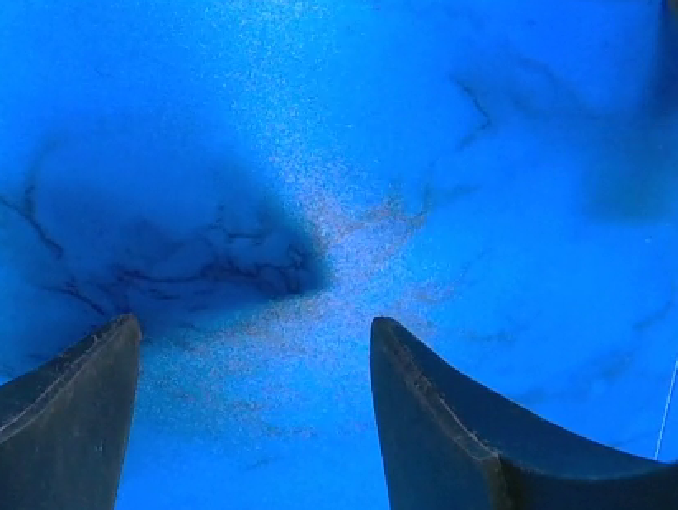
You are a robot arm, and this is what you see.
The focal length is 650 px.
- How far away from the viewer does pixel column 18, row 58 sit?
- Estimated at 11.9cm.
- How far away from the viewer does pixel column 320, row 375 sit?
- Estimated at 17.6cm.
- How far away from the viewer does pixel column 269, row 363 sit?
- Estimated at 16.9cm.
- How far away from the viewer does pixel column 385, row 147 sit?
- Estimated at 15.7cm.
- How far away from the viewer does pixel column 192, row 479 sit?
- Estimated at 17.4cm.
